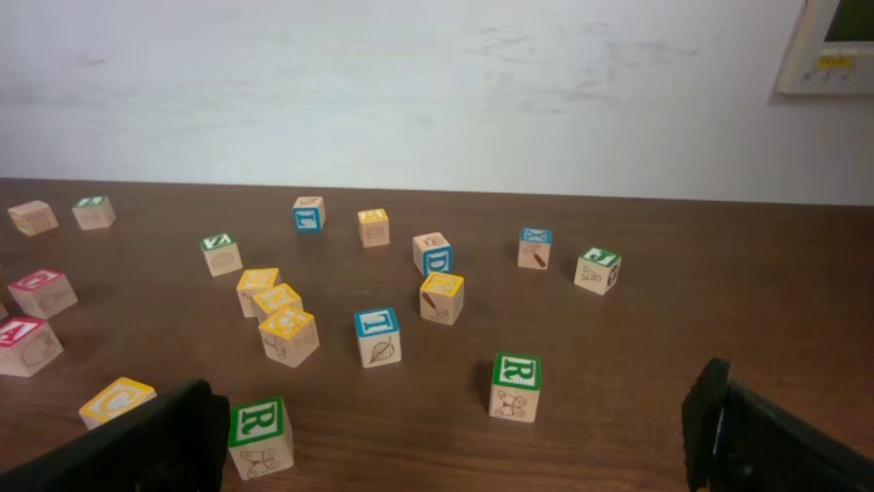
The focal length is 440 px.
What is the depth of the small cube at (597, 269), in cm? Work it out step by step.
True size ≈ 3.9 cm
Edge pixels: (591, 290), (603, 250)
Apparent size = √((603 − 591)² + (290 − 250)²) = 42 px
Distance from the camera = focal length × true size ÷ apparent size = 440 × 3.9 ÷ 42 = 40.9 cm
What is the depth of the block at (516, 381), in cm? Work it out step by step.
True size ≈ 4.3 cm
Edge pixels: (512, 420), (519, 354)
Apparent size = √((519 − 512)² + (420 − 354)²) = 66 px
Distance from the camera = focal length × true size ÷ apparent size = 440 × 4.3 ÷ 66 = 28.7 cm
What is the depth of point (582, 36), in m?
0.515
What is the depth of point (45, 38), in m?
0.577
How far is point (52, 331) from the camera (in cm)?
34.4
